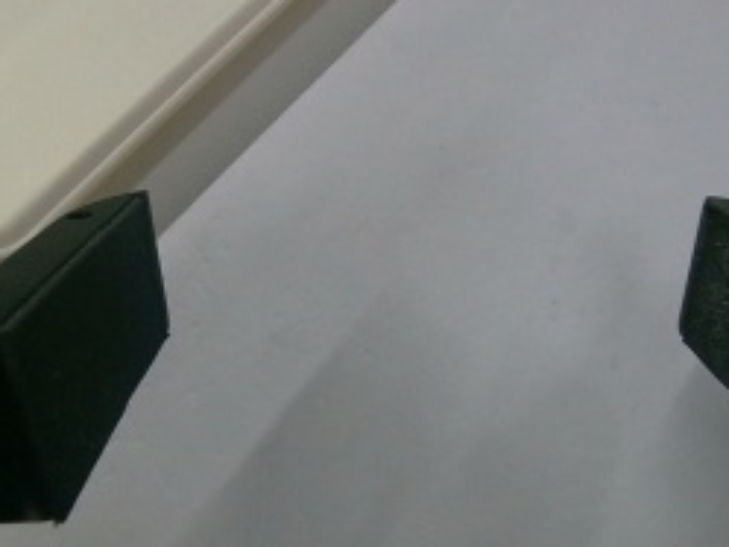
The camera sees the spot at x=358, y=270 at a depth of fourteen centimetres.
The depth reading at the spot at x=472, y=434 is twelve centimetres.
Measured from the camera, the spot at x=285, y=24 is eighteen centimetres away.
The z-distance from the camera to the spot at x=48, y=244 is eight centimetres.
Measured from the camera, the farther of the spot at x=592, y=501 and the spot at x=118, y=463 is the spot at x=118, y=463.
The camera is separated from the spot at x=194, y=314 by fifteen centimetres.
